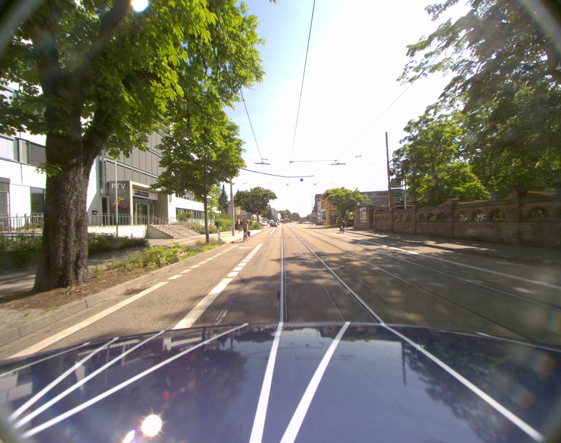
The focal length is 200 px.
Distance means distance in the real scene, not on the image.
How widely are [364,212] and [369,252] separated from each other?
1951 centimetres

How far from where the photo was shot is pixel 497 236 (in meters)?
10.1

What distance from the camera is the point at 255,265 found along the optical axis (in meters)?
7.72

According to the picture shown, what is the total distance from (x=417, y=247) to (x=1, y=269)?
61.3ft

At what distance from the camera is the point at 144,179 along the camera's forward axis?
23.4 meters

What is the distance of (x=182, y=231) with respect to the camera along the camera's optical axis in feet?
73.8

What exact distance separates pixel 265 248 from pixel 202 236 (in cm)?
1208

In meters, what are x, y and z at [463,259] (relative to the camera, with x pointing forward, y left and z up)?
(8.29, -7.64, -1.50)

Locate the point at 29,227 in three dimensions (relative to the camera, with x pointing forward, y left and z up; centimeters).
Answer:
(1183, 1516, -20)

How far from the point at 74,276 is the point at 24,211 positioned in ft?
49.4

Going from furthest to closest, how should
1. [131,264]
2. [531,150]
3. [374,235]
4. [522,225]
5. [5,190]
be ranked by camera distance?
[374,235], [5,190], [531,150], [522,225], [131,264]

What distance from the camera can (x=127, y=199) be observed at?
18.5 m

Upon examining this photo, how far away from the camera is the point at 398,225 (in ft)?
61.9

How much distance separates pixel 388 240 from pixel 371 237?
3.08 metres

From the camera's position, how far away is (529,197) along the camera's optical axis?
10.3 m

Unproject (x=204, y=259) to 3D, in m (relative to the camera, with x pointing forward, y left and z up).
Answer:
(9.61, 3.78, -1.77)

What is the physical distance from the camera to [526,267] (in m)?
6.82

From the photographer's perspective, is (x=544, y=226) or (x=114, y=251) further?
(x=114, y=251)

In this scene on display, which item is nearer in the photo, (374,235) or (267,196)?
(374,235)

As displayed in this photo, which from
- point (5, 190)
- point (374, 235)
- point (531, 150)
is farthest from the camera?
point (374, 235)

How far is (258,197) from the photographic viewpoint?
40.2 metres

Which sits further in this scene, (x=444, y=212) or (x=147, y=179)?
(x=147, y=179)

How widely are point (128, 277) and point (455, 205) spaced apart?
1744cm
